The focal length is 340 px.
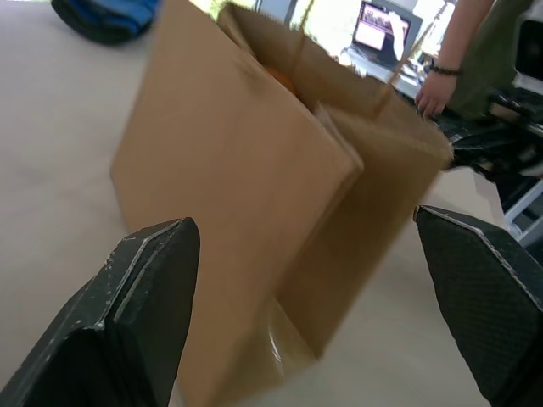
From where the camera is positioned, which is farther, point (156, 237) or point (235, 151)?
point (235, 151)

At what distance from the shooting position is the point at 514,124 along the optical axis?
0.218 meters

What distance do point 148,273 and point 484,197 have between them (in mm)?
624

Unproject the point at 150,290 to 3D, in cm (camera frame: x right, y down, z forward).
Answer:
(-2.3, 1.6, 6.2)

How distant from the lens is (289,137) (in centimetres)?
12.1

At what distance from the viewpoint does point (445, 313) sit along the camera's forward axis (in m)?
0.086

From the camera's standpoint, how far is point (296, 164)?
118 millimetres

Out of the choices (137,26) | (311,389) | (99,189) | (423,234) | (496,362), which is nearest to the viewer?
(496,362)

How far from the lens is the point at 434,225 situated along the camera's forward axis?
92 mm

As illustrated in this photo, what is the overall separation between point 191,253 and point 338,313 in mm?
120

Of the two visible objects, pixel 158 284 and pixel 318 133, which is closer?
pixel 158 284

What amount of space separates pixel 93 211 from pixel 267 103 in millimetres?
160

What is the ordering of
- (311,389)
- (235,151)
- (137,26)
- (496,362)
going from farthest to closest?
1. (137,26)
2. (311,389)
3. (235,151)
4. (496,362)

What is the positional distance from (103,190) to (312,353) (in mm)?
188

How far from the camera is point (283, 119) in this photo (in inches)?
4.85

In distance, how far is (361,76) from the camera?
174mm

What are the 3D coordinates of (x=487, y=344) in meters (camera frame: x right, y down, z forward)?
(0.044, 0.029, 0.068)

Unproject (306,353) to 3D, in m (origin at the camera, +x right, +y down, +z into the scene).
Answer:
(0.021, 0.090, 0.202)

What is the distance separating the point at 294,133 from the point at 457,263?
0.066 m

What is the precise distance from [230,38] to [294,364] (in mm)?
181

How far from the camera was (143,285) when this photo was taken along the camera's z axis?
0.062 m

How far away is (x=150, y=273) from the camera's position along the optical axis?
0.065 m

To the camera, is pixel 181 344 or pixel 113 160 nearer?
pixel 181 344
